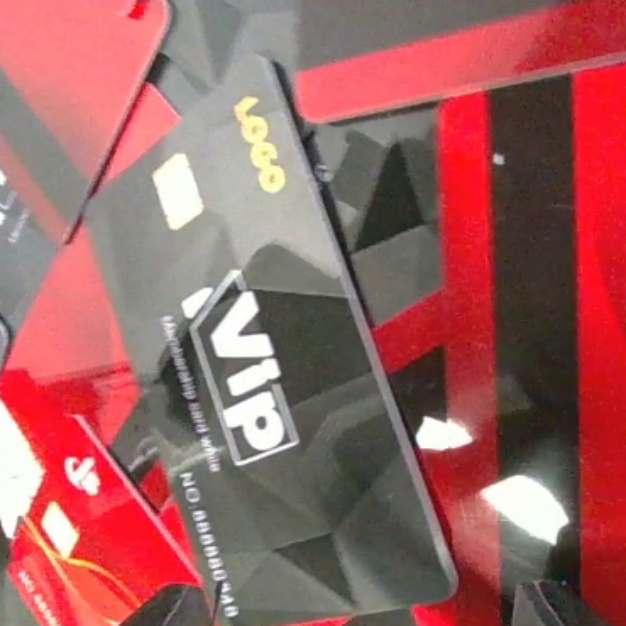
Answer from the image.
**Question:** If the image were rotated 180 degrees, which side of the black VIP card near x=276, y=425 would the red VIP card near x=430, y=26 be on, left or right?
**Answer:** left

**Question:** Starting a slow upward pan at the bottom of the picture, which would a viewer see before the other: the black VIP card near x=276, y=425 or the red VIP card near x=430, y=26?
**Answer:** the black VIP card

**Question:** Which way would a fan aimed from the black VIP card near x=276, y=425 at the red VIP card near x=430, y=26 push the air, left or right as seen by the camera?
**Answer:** right

